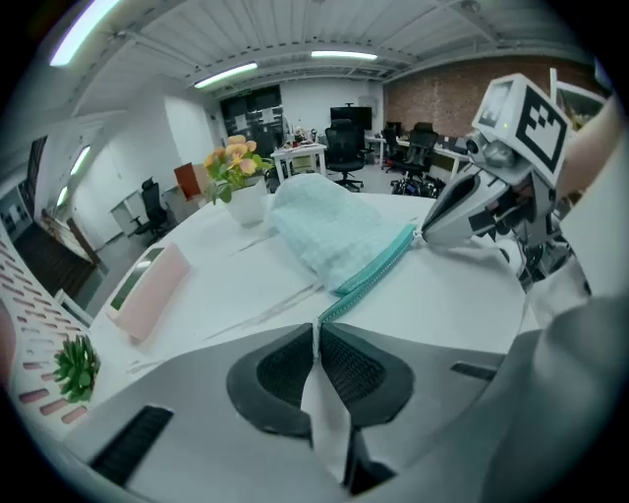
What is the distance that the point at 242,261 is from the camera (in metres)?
0.187

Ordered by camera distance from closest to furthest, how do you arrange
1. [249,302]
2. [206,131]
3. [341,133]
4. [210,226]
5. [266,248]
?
[249,302] → [266,248] → [210,226] → [341,133] → [206,131]

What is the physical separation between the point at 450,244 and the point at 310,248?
15.6cm

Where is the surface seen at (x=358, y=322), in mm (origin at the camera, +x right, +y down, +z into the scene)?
(35, 59, 112)

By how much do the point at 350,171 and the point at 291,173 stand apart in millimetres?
1429

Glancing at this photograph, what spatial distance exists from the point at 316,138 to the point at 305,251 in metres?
4.419

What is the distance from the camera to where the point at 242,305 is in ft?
0.455

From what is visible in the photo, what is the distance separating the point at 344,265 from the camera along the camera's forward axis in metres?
0.152

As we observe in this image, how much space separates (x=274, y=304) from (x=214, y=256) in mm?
140

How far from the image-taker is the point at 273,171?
248.9cm

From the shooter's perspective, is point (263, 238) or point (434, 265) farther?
point (263, 238)

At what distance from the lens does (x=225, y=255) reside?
0.202 meters

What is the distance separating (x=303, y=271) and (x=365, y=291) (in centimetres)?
6.9

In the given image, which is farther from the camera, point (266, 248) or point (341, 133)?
point (341, 133)

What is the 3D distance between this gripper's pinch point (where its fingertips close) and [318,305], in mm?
22

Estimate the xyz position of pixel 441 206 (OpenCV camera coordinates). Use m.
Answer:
(0.150, -0.053, 0.141)

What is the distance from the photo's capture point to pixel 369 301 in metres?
0.126

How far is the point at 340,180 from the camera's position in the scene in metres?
2.499

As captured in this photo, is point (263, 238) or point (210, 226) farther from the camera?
point (210, 226)

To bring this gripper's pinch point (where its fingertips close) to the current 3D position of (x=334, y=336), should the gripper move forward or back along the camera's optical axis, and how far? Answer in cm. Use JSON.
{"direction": "back", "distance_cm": 2.3}

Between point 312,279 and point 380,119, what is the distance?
5.051m

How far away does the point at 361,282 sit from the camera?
130mm

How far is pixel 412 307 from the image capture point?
0.114 metres

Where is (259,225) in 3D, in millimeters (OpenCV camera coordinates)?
(-97, -45, 249)

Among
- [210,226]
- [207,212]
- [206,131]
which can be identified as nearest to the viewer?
[210,226]

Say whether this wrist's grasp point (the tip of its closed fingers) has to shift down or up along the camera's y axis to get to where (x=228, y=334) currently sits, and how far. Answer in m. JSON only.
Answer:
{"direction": "down", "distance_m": 0.024}

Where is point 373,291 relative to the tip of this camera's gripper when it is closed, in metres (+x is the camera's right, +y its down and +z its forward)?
(0.048, -0.015, 0.023)
